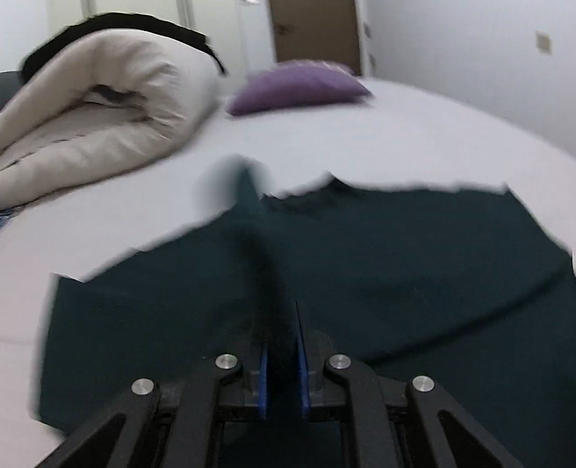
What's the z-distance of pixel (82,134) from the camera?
Roughly 496 mm
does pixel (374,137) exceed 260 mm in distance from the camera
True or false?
True
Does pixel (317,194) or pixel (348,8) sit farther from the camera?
Pixel (348,8)
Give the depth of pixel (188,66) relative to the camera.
Roughly 511 mm
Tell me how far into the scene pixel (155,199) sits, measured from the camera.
Roughly 398 mm
